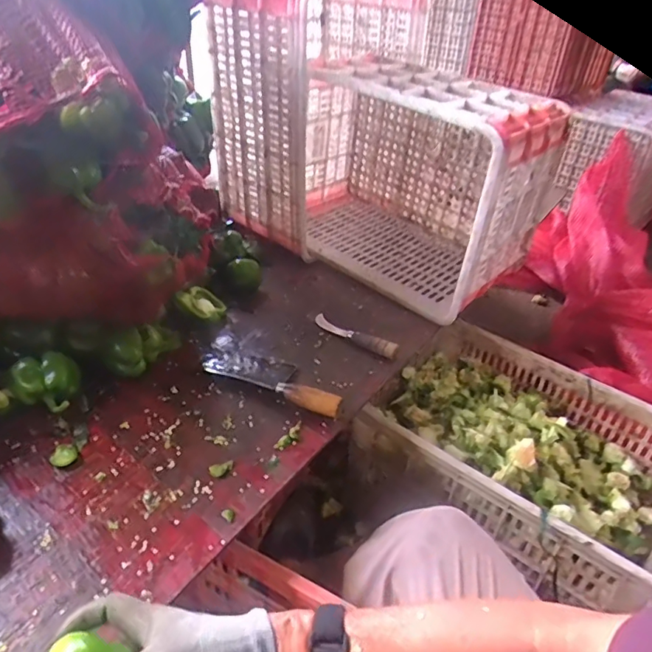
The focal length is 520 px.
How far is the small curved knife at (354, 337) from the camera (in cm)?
87.3
